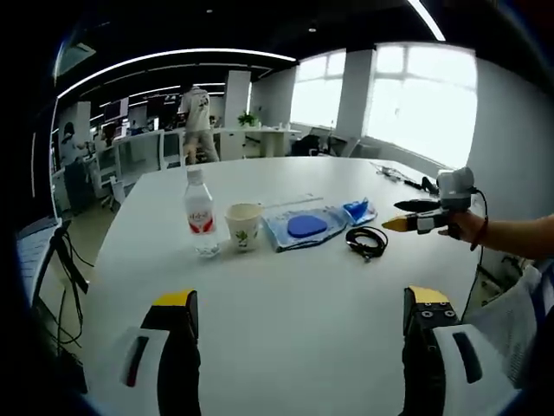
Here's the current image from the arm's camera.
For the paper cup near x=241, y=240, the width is 0.059 m.
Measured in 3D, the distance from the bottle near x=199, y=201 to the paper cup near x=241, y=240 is 0.114 m.
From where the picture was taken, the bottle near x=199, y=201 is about 0.277 m away.
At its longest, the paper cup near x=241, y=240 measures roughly 0.097 m.
